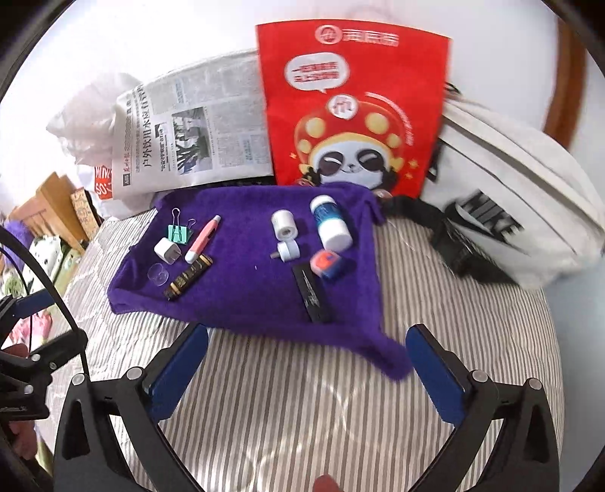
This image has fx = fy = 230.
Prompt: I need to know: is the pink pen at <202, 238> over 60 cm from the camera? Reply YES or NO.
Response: NO.

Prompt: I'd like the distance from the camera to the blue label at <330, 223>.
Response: 27.9 cm.

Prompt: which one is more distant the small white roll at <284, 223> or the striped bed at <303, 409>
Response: The small white roll.

